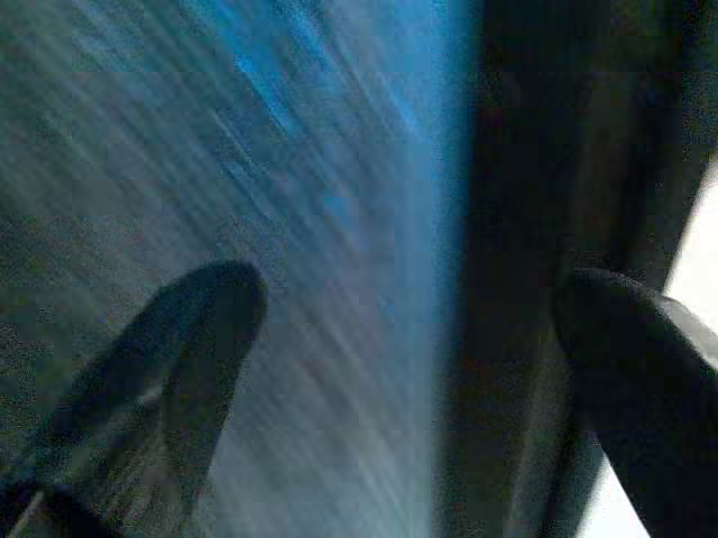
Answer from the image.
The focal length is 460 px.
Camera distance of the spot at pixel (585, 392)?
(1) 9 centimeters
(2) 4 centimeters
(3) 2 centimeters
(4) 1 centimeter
1
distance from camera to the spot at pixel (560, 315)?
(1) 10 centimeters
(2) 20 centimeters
1
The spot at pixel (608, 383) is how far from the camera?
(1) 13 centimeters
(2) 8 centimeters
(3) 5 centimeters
2
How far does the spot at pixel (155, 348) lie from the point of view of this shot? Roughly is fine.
6 centimeters
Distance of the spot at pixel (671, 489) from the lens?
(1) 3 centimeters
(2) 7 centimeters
2
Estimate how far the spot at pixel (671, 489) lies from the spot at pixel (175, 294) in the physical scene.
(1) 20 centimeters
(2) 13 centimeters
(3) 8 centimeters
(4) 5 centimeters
3
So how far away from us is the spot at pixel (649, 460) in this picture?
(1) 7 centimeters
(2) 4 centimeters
1
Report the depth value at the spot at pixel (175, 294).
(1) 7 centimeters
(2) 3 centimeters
1
